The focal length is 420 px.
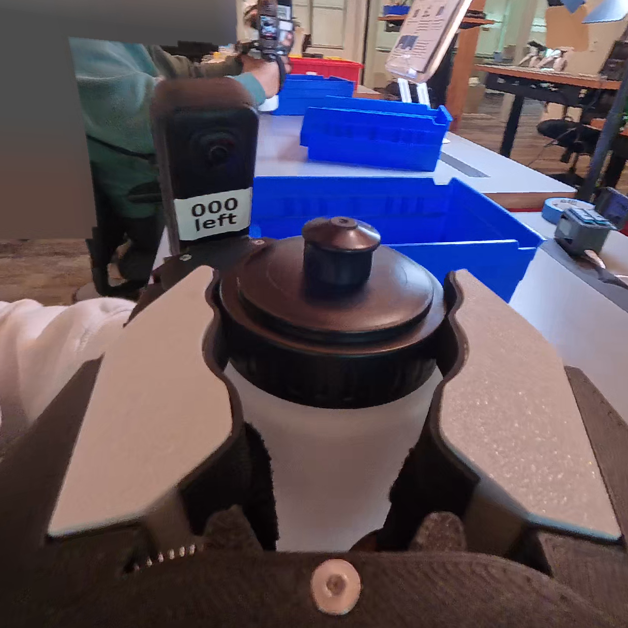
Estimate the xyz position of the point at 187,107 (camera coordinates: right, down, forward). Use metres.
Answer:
(-0.050, -0.084, 0.167)

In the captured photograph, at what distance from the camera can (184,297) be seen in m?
0.11

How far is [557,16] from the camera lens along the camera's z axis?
226.1 centimetres

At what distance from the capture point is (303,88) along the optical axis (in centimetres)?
125.1

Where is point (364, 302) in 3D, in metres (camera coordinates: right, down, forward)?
(0.014, -0.004, 0.109)

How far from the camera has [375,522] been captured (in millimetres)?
271

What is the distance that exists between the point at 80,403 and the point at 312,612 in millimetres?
57

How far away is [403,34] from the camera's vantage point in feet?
3.65

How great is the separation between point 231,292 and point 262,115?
129.4 cm

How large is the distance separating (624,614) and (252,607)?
1.80 inches

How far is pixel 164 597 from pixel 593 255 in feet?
2.28

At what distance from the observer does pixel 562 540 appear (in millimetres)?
59

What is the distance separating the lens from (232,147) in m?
0.19

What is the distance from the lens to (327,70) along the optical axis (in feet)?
5.63

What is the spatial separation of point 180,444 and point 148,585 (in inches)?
0.95

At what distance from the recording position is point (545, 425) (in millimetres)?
75

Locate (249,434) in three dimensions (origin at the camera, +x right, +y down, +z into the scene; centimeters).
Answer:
(-4.6, 8.5, 30.8)
